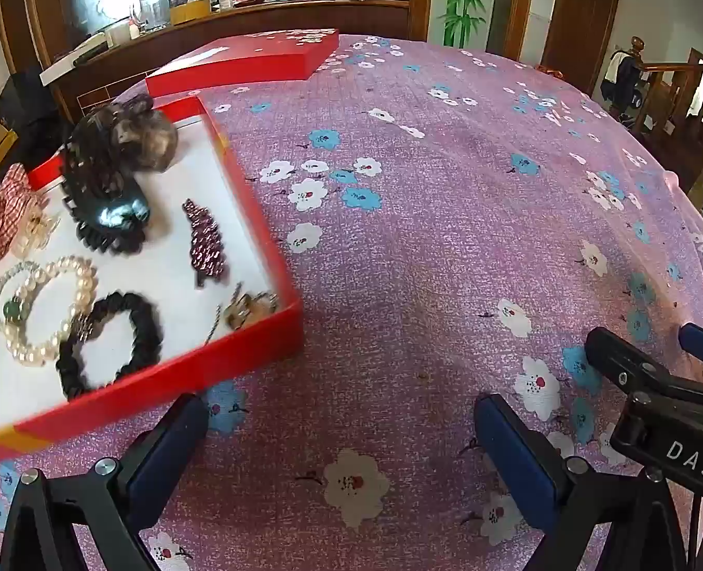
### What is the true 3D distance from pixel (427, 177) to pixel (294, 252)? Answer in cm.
10.2cm.

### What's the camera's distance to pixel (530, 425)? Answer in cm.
10.4cm.

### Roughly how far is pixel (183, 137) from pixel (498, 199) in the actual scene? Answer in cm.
24.9cm.

